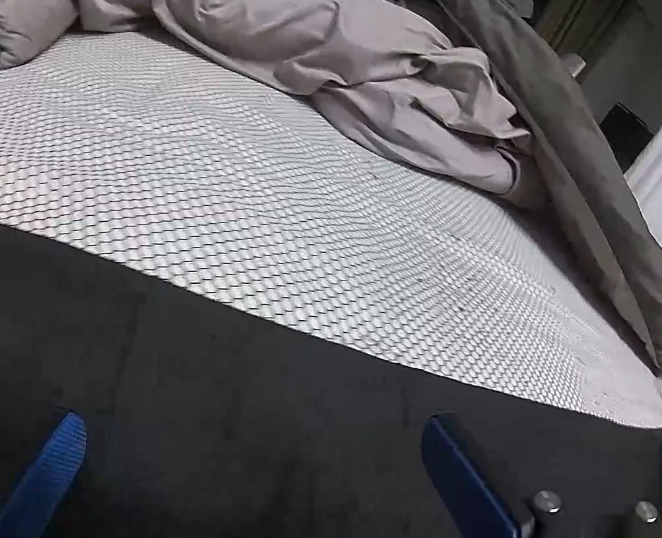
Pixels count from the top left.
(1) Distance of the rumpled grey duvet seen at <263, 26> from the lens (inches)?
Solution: approx. 19.7 inches
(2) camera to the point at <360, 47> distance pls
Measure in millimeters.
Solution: approx. 528 millimeters
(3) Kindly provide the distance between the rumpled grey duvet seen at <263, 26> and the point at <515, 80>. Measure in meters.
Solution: approx. 0.406 meters
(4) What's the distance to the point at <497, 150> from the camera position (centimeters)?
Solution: approx. 60.2 centimeters
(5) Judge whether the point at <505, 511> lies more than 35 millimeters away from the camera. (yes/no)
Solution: yes
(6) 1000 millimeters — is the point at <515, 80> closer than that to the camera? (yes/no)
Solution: yes
